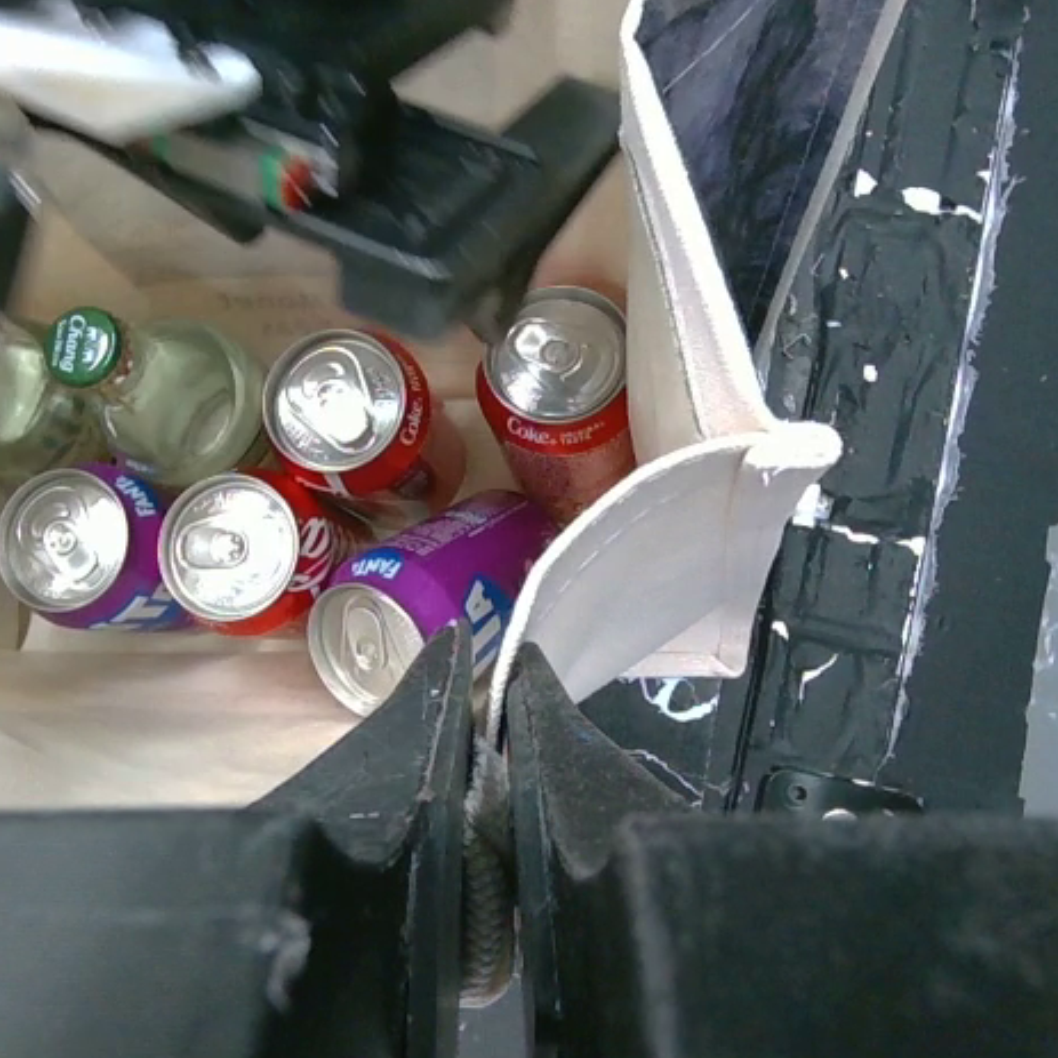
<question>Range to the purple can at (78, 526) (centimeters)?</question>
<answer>33.5</answer>
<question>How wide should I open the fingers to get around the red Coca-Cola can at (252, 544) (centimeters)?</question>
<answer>6.2</answer>
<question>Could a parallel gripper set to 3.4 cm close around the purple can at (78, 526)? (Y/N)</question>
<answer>N</answer>
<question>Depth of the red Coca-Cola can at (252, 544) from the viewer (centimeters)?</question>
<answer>32.4</answer>
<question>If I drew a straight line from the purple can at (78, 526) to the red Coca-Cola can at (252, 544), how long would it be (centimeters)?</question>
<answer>7.0</answer>
